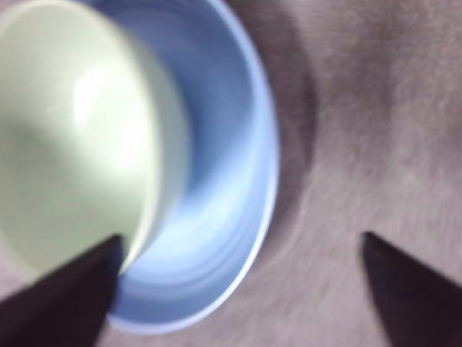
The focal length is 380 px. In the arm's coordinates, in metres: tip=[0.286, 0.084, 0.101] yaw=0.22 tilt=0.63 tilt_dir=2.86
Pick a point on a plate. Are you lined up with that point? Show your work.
Plate: at (227, 162)
Where the gripper would land, going straight down: (324, 205)
Gap right in the picture ≈ -0.053 m
Gap up in the picture ≈ 0.017 m
Picture right, in the arm's axes = (cos(yaw), sin(yaw)) = (cos(0.22), sin(0.22)) = (0.976, 0.218)
Picture up, in the arm's axes = (-sin(yaw), cos(yaw)) = (-0.218, 0.976)
Move = gap right × picture right + gap up × picture up = -0.053 × (0.976, 0.218) + 0.017 × (-0.218, 0.976) = (-0.055, 0.005) m
Goal = tip + move = (0.286, 0.084) + (-0.055, 0.005) = (0.231, 0.089) m
Distance to move = √((-0.055)² + 0.005²) = 0.055 m
Lined up (within 0.02 m)? 0.055 ≥ 0.02, so no
